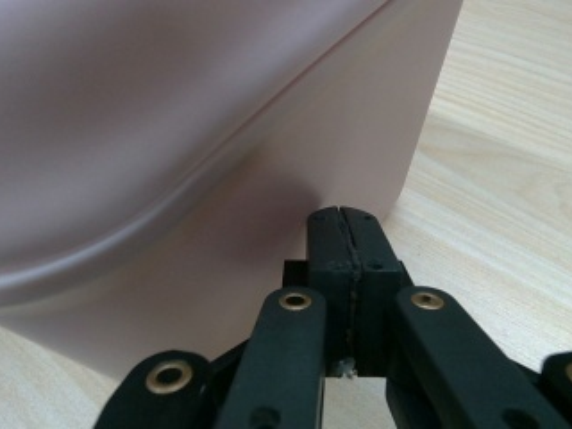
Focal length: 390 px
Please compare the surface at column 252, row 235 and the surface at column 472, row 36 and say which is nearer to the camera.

surface at column 252, row 235

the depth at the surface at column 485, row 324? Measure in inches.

6

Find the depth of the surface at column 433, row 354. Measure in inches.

2

